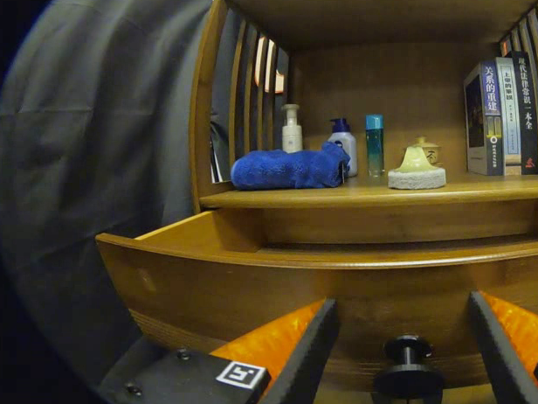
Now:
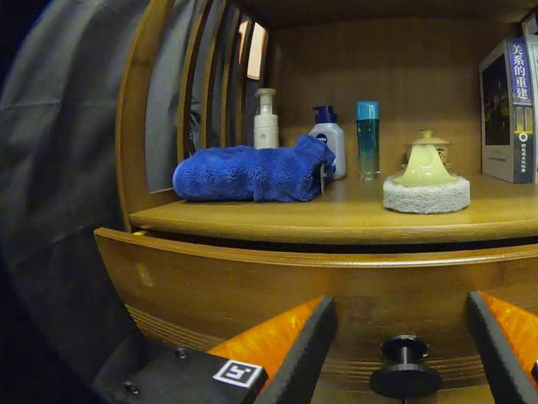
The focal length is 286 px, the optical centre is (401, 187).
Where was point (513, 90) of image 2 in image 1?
[485, 104]
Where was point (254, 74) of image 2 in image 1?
[280, 91]
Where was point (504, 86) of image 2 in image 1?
[479, 100]
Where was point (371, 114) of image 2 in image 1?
[377, 125]
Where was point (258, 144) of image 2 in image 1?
[286, 149]
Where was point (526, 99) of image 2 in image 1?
[495, 110]
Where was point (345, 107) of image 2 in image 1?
[356, 119]
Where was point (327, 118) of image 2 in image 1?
[342, 128]
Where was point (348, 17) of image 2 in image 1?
[354, 42]
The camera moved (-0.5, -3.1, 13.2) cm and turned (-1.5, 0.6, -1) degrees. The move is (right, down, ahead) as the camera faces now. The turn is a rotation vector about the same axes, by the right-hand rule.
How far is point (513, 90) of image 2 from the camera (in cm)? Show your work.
Same point in image 1: (485, 104)
Lens distortion: too large to triangulate
Depth ≈ 37.4 cm
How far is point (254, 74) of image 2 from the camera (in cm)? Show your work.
Same point in image 1: (280, 91)
Lens distortion: too large to triangulate
Depth ≈ 48.9 cm
